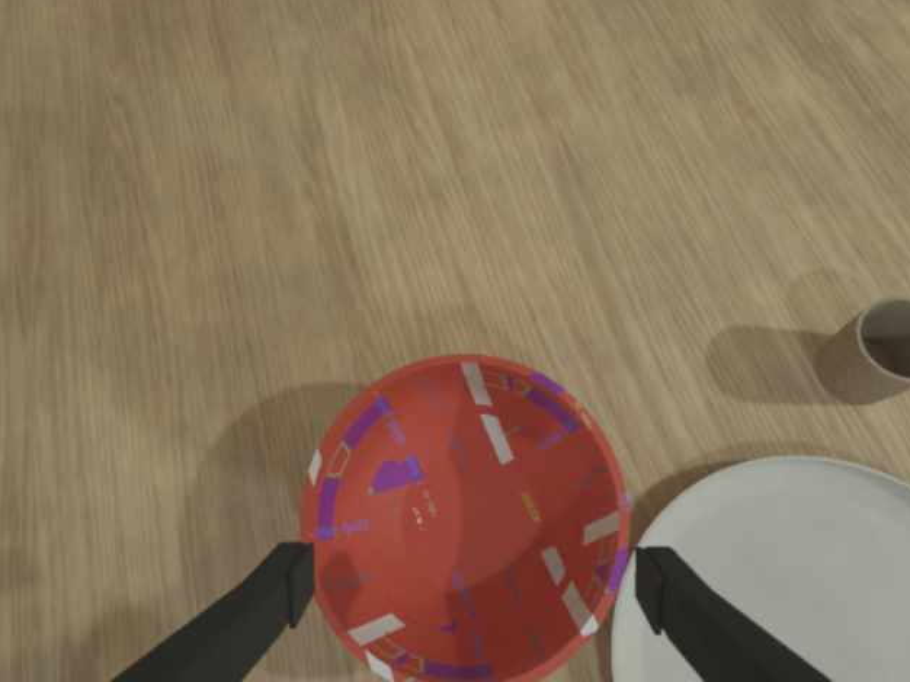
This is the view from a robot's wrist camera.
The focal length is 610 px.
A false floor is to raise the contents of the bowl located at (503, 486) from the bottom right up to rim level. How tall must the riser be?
4.6 centimeters
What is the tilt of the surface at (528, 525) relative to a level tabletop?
0 deg
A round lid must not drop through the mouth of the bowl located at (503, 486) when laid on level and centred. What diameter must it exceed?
10.9 centimeters
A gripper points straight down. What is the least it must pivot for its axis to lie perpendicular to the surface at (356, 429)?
76 deg
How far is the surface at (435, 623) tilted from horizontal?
50 deg
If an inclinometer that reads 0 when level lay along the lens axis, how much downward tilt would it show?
69 deg
